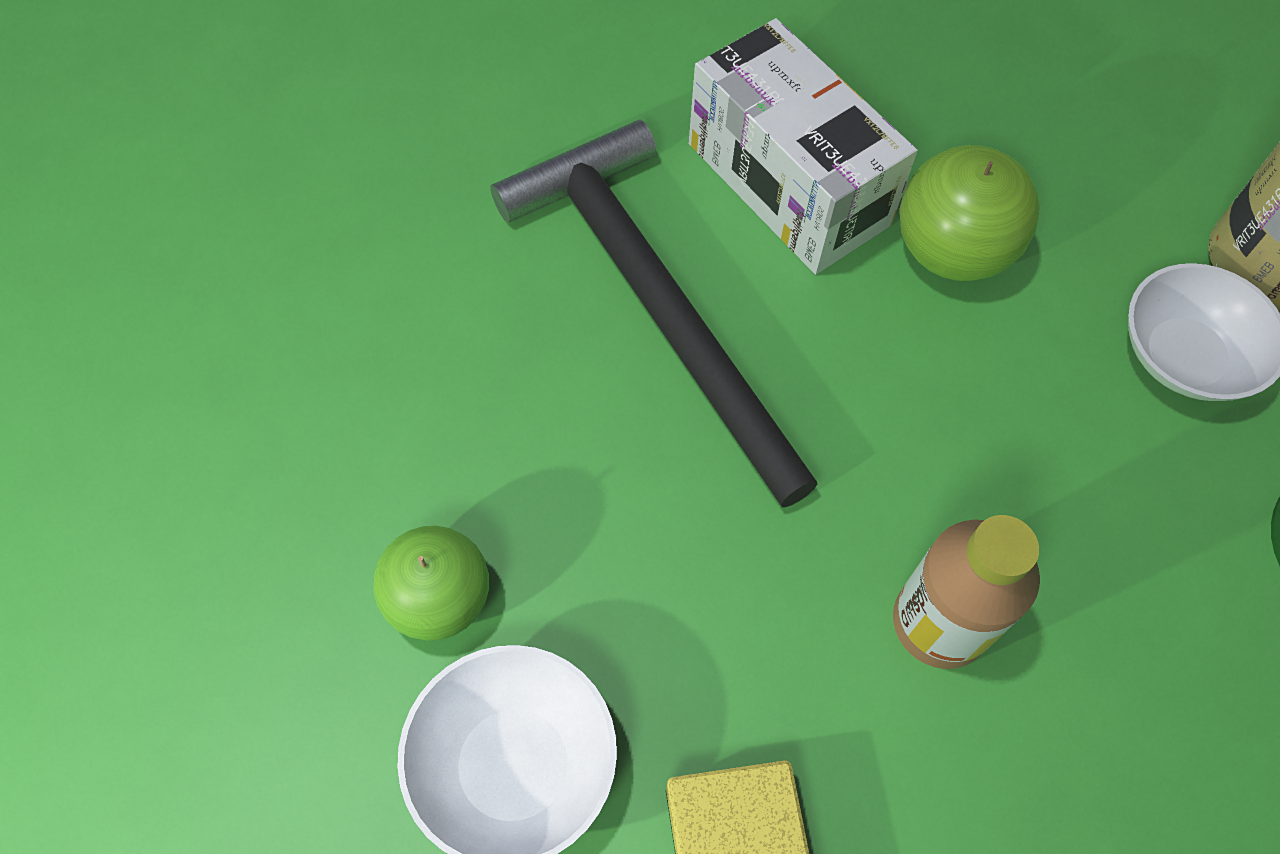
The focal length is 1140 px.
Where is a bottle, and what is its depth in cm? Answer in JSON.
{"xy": [968, 591], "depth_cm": 54.4}
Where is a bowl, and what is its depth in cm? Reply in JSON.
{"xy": [507, 754], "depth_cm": 59.6}
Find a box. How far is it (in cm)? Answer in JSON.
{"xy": [798, 144], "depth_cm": 68.6}
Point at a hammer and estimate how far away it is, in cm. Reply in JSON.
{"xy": [658, 291], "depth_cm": 70.0}
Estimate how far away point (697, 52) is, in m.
0.82
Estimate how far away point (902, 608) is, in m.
0.61
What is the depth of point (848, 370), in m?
0.71
